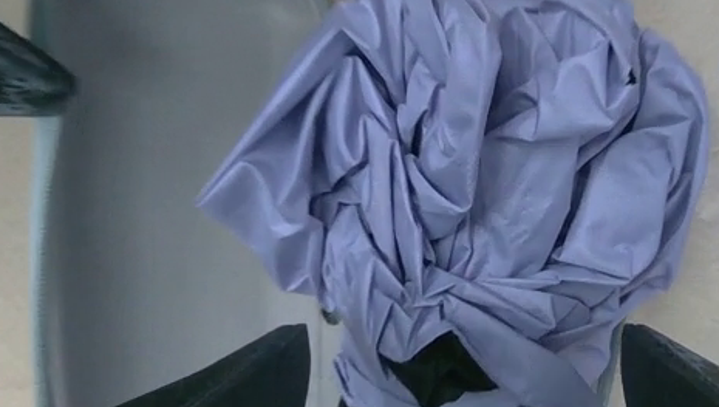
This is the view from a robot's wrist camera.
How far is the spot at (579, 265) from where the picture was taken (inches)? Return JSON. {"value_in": 5.3}
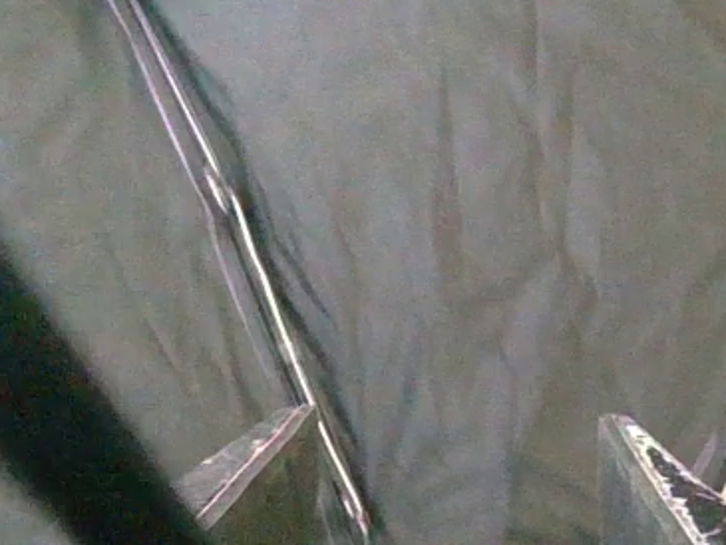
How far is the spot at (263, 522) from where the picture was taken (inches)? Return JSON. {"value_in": 4.5}
